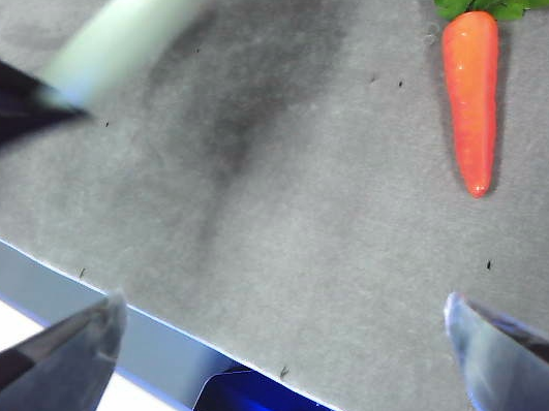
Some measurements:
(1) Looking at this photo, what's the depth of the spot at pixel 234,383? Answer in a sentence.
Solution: Seen from the camera, the spot at pixel 234,383 lies at a depth of 40.6 inches.
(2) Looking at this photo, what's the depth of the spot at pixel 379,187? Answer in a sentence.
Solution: Seen from the camera, the spot at pixel 379,187 lies at a depth of 14.2 inches.
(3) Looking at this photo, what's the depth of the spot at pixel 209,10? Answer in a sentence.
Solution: Seen from the camera, the spot at pixel 209,10 lies at a depth of 19.6 inches.
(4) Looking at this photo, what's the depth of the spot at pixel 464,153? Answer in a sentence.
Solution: Seen from the camera, the spot at pixel 464,153 lies at a depth of 12.8 inches.
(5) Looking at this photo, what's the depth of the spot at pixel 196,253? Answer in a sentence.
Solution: Seen from the camera, the spot at pixel 196,253 lies at a depth of 15.7 inches.
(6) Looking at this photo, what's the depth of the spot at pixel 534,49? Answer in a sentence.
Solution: Seen from the camera, the spot at pixel 534,49 lies at a depth of 13.9 inches.
